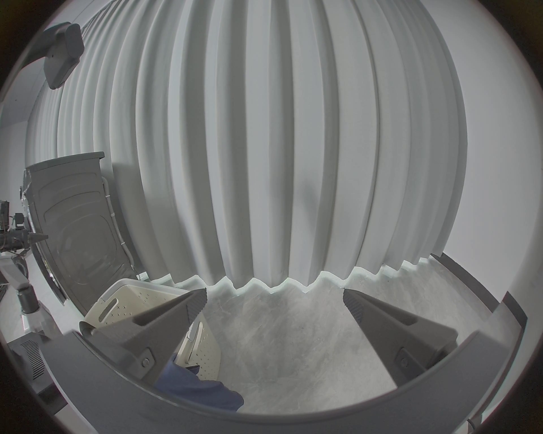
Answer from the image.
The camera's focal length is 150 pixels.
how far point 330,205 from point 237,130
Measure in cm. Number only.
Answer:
53.5
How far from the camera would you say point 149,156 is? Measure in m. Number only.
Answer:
0.542
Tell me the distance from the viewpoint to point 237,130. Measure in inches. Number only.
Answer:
21.5
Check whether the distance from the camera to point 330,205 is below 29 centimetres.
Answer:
nope
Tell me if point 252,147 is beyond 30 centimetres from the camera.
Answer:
yep
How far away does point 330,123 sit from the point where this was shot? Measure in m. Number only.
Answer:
0.515
